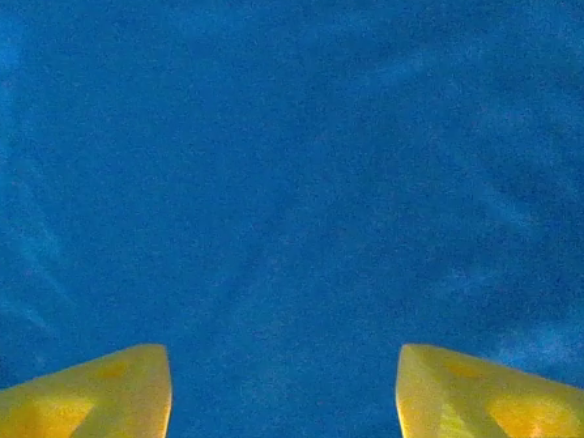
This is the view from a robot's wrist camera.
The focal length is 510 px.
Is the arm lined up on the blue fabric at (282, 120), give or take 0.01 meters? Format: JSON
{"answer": false}

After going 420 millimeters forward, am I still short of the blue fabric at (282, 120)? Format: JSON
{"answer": false}

